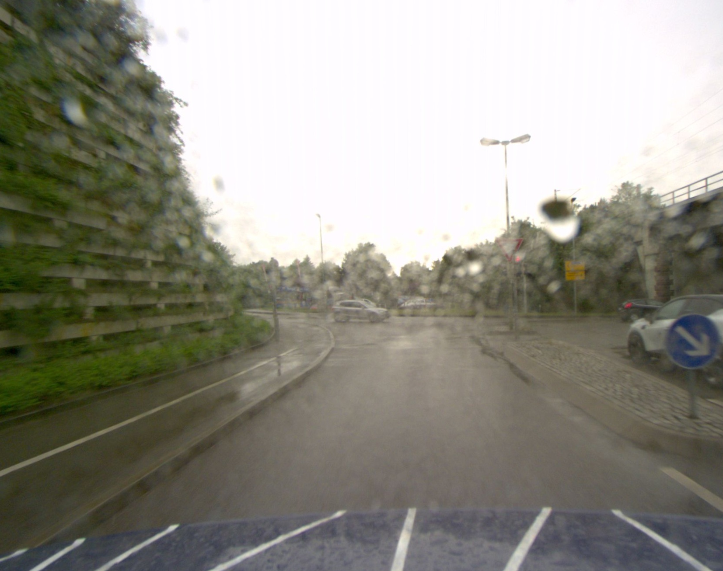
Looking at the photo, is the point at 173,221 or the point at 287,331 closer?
the point at 173,221

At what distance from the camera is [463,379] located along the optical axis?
824 centimetres

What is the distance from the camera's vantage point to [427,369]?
967cm

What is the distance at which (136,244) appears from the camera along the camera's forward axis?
37.0 feet

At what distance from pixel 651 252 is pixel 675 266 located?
8.07 ft

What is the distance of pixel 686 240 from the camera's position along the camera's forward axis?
32.2 meters

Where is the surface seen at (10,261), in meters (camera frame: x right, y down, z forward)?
(-5.75, -0.36, 7.58)

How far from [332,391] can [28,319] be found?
5.34m

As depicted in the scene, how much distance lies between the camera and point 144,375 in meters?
8.59

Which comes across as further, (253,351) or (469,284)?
(469,284)

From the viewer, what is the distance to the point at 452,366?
992 cm

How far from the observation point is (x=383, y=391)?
753 centimetres

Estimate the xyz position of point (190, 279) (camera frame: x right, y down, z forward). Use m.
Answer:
(-4.98, -0.12, 12.89)

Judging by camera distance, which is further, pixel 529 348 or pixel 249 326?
pixel 249 326

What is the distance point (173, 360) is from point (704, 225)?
35.6 meters

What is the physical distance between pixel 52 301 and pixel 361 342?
32.2 feet

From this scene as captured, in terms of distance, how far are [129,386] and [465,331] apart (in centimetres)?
1537

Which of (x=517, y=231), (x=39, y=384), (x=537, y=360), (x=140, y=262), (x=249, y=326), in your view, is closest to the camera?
(x=39, y=384)

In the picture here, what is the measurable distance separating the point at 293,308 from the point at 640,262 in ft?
128

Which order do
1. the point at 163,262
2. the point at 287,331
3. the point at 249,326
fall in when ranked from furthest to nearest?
the point at 287,331
the point at 249,326
the point at 163,262

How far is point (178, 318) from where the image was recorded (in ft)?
38.1

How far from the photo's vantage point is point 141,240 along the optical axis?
462 inches

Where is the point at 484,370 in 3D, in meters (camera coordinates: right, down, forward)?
(3.03, 2.05, 9.12)
